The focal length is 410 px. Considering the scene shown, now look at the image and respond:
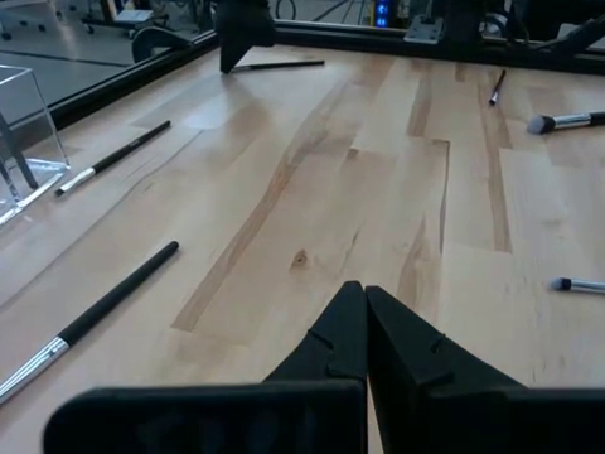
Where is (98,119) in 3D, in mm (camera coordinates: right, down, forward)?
(-203, -108, 423)

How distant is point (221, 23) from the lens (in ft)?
1.559

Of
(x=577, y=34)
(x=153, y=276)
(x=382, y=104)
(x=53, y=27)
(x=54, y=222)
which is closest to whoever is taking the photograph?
(x=153, y=276)

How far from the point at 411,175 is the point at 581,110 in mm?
266

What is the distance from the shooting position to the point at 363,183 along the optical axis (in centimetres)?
32.0

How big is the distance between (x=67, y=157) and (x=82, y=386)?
23.9 cm

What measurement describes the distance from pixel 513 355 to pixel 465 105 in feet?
1.101

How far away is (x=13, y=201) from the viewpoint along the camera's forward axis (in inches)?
11.98

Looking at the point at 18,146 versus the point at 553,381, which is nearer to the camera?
the point at 553,381

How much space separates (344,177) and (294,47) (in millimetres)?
398

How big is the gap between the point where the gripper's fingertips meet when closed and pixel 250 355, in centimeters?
10.7

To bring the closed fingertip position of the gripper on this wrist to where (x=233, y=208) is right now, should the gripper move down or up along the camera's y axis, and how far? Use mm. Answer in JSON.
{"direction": "up", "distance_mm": 33}

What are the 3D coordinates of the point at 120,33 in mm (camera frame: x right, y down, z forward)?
(-1694, -1808, 3929)

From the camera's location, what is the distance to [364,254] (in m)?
0.254

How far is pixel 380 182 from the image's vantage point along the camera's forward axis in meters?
0.320

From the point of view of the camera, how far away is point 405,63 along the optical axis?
576 mm

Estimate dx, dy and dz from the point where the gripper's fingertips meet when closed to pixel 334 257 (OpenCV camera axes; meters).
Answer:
(0.002, -0.001, 0.143)

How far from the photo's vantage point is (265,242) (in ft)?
0.865

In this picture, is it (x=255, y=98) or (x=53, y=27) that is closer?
(x=255, y=98)

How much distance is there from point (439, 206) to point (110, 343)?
0.738ft

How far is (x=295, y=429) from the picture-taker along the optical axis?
0.120ft

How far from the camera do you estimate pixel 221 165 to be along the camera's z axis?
34.5 cm

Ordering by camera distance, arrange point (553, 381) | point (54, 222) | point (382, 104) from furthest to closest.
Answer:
point (382, 104) > point (54, 222) > point (553, 381)

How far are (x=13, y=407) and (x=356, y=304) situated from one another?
6.78 inches

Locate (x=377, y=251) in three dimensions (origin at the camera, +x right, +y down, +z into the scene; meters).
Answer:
(0.048, 0.016, 0.254)

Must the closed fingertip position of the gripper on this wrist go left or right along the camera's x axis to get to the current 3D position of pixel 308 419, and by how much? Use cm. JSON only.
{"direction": "left", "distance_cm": 1.7}

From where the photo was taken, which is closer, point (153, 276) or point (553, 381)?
point (553, 381)
